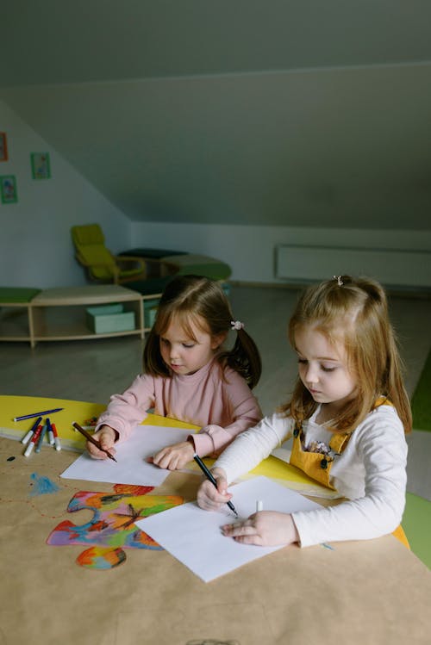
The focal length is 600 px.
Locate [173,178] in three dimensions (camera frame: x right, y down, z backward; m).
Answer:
(-0.47, -1.62, -6.78)

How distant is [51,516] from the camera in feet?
3.77

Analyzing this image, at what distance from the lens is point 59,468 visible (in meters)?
1.36

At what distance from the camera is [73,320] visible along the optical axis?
5.56 m

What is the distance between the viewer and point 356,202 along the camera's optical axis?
6.28 m

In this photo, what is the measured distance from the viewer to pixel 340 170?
231 inches

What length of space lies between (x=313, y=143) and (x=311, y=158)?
236 mm

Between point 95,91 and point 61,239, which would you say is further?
point 61,239

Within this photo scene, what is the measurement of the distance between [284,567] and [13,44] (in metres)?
5.12

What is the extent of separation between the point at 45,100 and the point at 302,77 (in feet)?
8.62

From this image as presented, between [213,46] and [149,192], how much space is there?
9.24ft

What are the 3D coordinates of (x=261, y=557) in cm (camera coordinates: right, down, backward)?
(8, 40, -101)

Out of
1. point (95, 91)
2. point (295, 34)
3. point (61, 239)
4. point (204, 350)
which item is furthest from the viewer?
point (61, 239)

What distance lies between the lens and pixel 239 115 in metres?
5.47

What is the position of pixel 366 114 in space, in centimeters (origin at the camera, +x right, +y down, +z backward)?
(126, -174, -505)

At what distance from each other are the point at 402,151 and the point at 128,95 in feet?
8.34

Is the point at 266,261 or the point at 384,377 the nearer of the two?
the point at 384,377

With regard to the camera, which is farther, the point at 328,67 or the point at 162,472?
the point at 328,67

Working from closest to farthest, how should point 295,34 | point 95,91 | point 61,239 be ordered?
point 295,34 → point 95,91 → point 61,239

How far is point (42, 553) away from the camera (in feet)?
3.39

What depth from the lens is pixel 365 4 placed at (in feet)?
12.2

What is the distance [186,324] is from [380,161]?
4485 millimetres

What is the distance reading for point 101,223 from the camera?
7.43m
